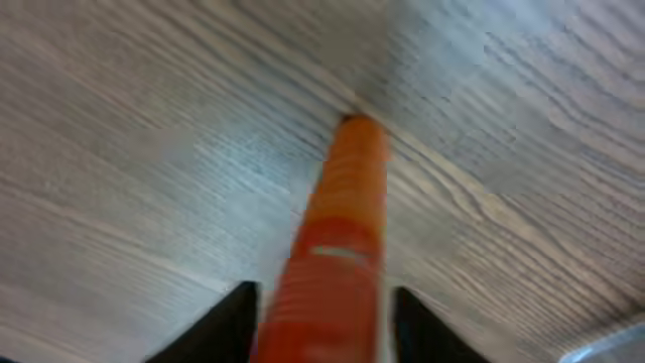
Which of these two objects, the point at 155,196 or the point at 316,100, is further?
the point at 155,196

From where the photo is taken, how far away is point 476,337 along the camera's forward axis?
0.233 meters

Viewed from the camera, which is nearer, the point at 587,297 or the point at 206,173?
the point at 206,173

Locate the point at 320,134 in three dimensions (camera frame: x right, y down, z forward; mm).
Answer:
(-2, -23, 159)

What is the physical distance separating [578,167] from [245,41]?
0.539 ft

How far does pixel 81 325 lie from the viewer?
0.280m

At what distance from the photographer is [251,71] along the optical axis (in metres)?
0.145

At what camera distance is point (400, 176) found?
16.7 cm

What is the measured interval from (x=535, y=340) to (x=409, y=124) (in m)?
0.192

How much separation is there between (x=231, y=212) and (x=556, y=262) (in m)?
0.191

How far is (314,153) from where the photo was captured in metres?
0.165

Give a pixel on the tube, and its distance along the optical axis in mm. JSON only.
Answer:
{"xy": [343, 222], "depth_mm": 91}

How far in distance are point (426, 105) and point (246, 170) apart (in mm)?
96

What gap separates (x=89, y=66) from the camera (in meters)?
0.151

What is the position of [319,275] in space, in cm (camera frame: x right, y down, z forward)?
(-0.1, 2.2, 7.6)

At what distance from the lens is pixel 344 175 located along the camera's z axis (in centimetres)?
11.0

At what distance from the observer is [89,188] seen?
0.193 meters

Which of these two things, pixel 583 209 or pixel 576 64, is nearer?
pixel 576 64
